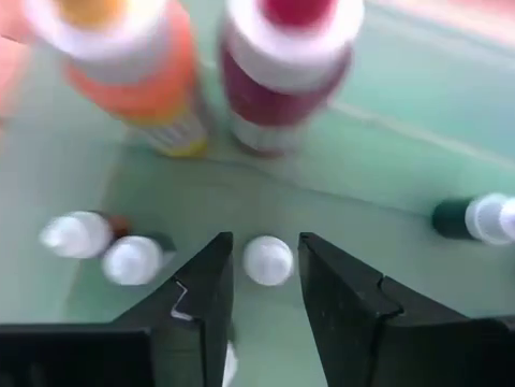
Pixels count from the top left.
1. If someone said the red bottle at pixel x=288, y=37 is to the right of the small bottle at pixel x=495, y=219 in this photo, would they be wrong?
Yes
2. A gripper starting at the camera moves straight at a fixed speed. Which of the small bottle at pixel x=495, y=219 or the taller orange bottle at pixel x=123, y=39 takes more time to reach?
The small bottle
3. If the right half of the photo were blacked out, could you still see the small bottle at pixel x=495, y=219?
No
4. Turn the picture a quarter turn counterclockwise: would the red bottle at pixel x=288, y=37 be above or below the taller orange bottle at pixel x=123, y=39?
Above
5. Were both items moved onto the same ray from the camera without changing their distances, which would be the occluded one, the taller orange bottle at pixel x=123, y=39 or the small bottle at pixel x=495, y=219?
The small bottle
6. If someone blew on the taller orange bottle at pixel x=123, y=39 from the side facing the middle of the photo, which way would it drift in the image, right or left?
Left
